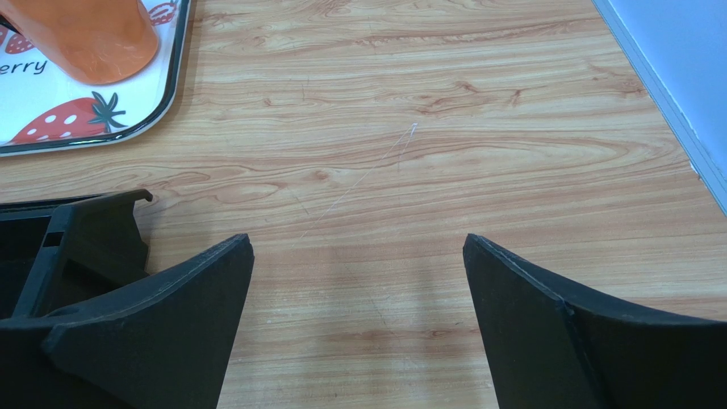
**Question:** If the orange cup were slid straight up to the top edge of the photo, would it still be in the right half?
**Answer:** no

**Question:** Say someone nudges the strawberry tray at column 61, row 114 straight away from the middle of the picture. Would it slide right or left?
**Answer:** left

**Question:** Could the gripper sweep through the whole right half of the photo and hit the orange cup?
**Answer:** no

